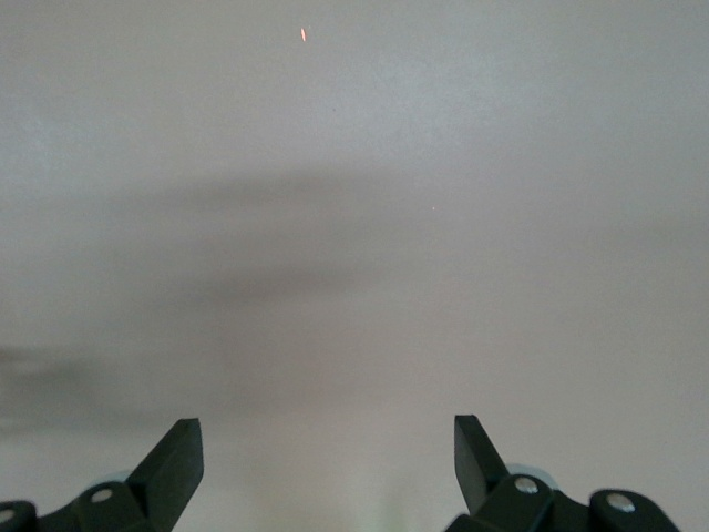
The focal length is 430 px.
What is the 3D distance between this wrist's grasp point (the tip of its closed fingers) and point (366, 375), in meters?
0.397

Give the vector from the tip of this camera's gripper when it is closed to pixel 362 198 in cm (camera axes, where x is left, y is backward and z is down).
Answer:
(-1.7, -32.4, -13.8)

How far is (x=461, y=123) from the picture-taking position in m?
0.465

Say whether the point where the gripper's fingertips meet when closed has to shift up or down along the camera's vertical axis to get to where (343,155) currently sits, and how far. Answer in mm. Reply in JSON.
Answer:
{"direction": "up", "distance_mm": 183}

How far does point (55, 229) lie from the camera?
1.619 ft

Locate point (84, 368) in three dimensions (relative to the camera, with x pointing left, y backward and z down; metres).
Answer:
(0.350, -0.546, 0.130)

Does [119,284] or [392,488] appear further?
[392,488]

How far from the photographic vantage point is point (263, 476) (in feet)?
1.957

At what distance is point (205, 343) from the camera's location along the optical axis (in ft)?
1.762

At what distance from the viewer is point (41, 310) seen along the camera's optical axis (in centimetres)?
52.2

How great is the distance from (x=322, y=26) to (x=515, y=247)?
323 mm

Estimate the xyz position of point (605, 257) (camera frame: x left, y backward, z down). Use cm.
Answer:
(-29.7, -51.1, -1.2)

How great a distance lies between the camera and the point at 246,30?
17.18 inches

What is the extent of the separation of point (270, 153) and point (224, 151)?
51 mm

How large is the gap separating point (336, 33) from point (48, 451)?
2.136 ft

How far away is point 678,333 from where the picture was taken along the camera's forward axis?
0.540m

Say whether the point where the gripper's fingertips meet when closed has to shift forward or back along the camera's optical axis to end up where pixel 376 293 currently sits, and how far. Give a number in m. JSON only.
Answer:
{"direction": "forward", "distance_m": 0.357}

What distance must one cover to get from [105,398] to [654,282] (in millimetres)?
712

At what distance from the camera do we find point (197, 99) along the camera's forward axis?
45.5 centimetres

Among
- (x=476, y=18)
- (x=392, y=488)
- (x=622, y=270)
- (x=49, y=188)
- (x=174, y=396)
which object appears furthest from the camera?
(x=392, y=488)

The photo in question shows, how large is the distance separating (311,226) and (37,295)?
0.347m

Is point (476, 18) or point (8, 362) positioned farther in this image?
point (8, 362)

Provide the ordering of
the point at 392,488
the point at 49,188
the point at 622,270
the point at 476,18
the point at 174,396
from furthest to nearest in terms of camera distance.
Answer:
the point at 392,488
the point at 174,396
the point at 622,270
the point at 49,188
the point at 476,18

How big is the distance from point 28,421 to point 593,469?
0.777 m

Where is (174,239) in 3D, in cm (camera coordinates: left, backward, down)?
(21.3, -49.9, -3.2)

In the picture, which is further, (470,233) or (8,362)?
(8,362)

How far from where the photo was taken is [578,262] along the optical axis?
0.512 m
